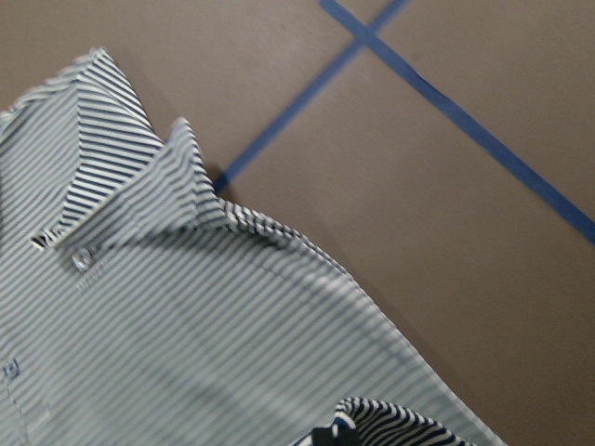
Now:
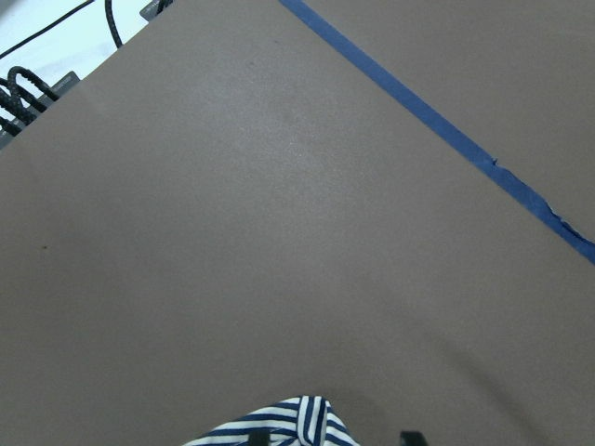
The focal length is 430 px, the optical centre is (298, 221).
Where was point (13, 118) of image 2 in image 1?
out of view
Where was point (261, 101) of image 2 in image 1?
out of view
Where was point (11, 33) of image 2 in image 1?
out of view
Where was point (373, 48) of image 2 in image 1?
out of view
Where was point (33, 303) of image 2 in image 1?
out of view
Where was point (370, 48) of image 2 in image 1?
out of view
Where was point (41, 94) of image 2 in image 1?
out of view
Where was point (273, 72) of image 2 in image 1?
out of view
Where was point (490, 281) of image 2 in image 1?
out of view
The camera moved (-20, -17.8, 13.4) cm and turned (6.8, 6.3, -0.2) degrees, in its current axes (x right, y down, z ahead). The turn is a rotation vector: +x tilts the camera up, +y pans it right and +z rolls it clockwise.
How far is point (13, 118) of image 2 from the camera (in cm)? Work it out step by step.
Same point in image 1: out of view, so can't triangulate
Depth ≈ 37.4 cm
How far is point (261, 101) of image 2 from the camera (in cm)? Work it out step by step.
Same point in image 1: out of view, so can't triangulate
Depth ≈ 26.5 cm
